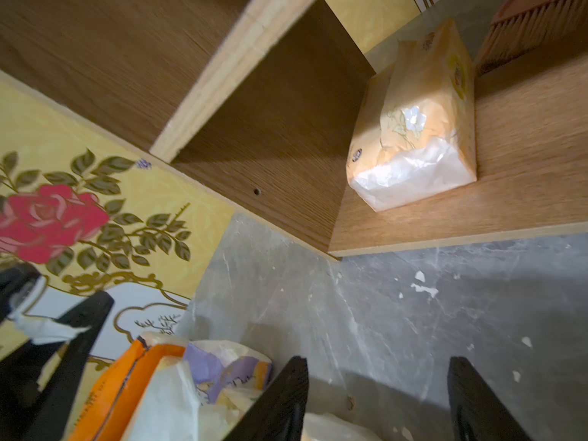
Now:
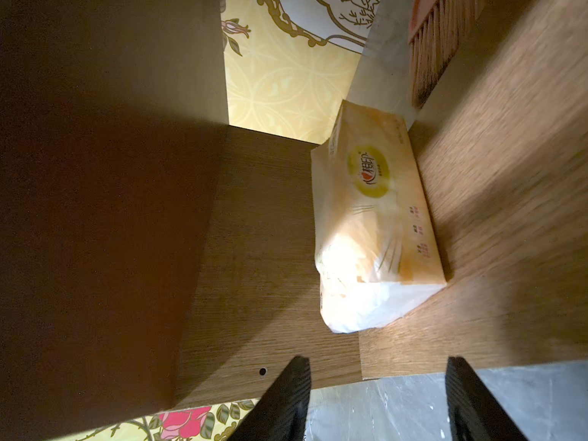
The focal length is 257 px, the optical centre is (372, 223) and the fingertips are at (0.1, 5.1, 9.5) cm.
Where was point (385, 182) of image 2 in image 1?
[462, 92]
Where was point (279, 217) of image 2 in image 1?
[311, 82]
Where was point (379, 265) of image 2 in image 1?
[453, 134]
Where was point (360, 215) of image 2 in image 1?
[450, 97]
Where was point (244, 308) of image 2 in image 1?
[259, 131]
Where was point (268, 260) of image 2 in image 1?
[291, 108]
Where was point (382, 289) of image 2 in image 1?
[447, 151]
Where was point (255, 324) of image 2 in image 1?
[264, 150]
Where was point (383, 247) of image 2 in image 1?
[457, 127]
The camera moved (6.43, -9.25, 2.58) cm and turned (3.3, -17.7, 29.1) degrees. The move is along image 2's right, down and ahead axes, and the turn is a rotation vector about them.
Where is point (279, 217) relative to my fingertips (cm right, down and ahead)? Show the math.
Match in image 1: (311, 82)
Lens distortion: small, but non-square pixels can throw off triangulation
Estimated depth: about 28.0 cm
Right of the camera = (x - centre x) * depth / focal length = (279 - 372) * 28.0 / 257 = -10.1 cm
Down from the camera = (y - centre y) * depth / focal length = (217 - 223) * 28.0 / 257 = -0.7 cm
From the fingertips = (right, down, depth) - fingertips = (-10.1, -0.7, 28.0) - (0.1, 5.1, 9.5) = (-10.2, -5.8, 18.5) cm
Would closing now pinch that exact spot? no
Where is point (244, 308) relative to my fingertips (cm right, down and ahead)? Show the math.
Match in image 1: (259, 131)
Lens distortion: small, but non-square pixels can throw off triangulation
Estimated depth: about 22.7 cm
Right of the camera: about -11.4 cm
Down from the camera: about 7.1 cm
From the fingertips = (right, down, depth) - fingertips = (-11.4, 7.1, 22.7) - (0.1, 5.1, 9.5) = (-11.5, 2.0, 13.2) cm
Would closing now pinch that exact spot? no
